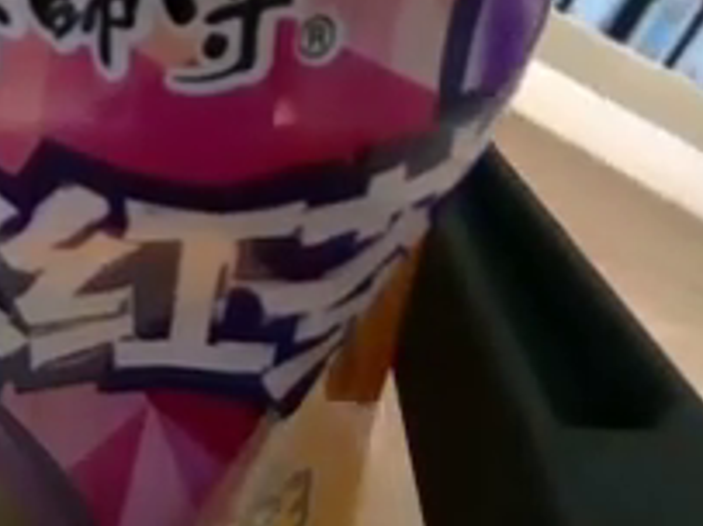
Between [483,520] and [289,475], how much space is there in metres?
0.016

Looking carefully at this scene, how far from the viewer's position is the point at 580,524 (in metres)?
0.081

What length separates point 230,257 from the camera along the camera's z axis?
0.078m

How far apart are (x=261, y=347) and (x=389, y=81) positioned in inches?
0.92

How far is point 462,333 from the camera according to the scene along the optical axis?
0.099 meters

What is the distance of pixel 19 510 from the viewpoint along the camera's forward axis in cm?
9.4

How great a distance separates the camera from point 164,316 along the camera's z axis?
81mm

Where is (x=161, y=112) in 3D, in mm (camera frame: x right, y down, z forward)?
(-12, -9, 69)

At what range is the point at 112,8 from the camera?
0.210 ft

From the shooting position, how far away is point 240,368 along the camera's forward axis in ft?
0.284

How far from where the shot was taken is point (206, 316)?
0.082 m

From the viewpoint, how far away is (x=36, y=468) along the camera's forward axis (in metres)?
0.091

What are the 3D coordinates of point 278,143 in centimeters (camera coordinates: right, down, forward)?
(-0.5, -0.7, 7.3)

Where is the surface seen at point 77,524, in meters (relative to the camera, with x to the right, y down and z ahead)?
(-0.023, 0.022, 0.094)
